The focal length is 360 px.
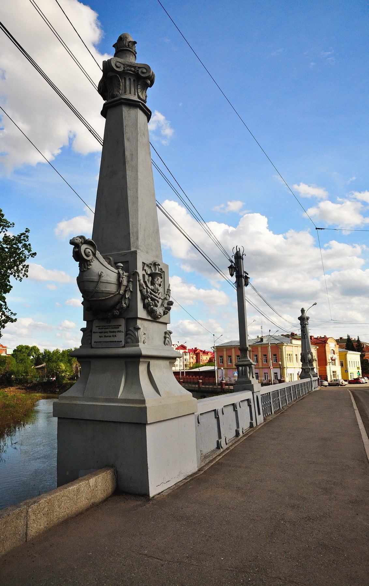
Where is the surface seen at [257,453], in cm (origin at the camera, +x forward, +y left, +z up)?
(611, -123, -271)

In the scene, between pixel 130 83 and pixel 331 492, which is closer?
pixel 331 492

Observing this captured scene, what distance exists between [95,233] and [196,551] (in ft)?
12.4

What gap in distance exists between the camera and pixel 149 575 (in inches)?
94.3

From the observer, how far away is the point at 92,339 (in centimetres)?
455

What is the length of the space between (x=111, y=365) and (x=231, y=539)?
2.22m

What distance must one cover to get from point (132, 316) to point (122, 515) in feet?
6.74

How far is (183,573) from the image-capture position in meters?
2.43

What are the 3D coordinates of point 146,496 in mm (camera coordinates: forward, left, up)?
(3705, 393, -2089)

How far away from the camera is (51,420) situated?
2144cm

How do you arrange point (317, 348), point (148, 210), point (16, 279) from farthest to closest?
1. point (317, 348)
2. point (16, 279)
3. point (148, 210)

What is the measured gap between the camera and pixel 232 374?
64062 mm

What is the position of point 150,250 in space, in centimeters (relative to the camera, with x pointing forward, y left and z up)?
(495, 47, 58)

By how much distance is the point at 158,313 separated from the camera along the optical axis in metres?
4.71

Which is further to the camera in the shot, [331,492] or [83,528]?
[331,492]

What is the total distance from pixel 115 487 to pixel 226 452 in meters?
2.68

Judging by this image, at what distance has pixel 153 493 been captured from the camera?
3.76 meters

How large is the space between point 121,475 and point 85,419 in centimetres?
73

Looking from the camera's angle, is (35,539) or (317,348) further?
(317,348)

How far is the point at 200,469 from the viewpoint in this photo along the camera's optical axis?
491 cm

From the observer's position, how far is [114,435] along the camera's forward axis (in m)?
3.92

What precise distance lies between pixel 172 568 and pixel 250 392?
273 inches

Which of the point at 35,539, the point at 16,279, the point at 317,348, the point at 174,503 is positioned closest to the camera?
the point at 35,539
